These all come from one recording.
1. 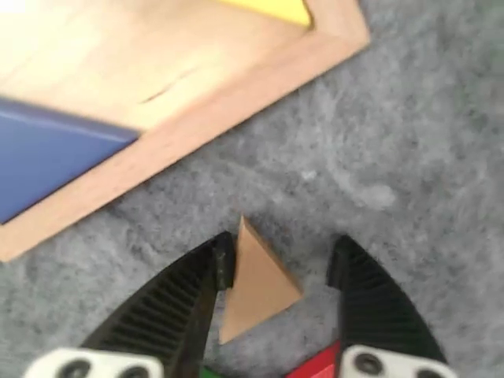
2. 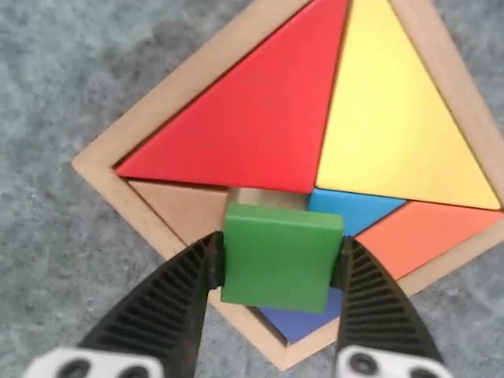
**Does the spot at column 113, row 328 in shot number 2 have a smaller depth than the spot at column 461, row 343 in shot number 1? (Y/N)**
Y

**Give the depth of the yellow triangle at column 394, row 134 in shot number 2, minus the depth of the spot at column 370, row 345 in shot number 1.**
4.2 cm

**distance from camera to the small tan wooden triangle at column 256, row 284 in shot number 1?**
approx. 11.9 cm

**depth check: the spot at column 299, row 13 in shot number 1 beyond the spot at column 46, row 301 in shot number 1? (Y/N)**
N

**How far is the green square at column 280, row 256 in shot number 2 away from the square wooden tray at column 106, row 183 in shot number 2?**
approx. 6.7 cm

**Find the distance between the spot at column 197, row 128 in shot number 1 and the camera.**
approx. 9.8 cm

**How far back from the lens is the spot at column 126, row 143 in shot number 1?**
approx. 9.8 cm

